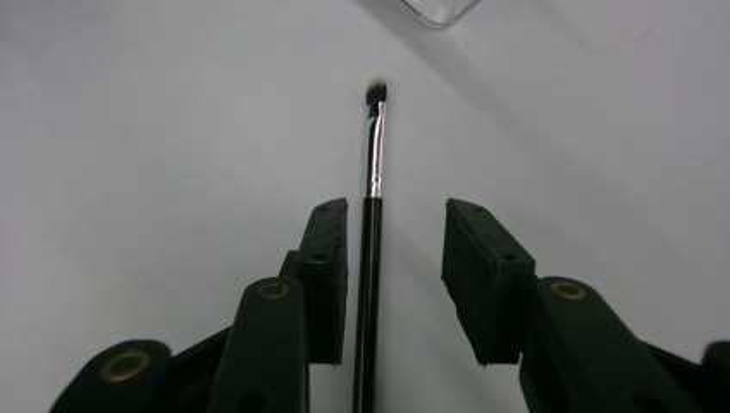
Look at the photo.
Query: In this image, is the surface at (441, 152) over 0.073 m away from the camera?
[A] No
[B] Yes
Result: B
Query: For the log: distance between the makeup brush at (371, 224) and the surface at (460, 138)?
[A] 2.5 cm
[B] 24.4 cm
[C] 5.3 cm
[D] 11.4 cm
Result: C
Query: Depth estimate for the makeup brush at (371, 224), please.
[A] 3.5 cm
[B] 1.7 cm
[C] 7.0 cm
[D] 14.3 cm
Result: D
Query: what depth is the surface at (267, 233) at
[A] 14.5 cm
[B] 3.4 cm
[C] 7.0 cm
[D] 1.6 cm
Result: A
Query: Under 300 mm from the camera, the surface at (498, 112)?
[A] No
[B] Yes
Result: B
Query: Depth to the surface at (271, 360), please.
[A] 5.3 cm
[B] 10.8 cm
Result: A
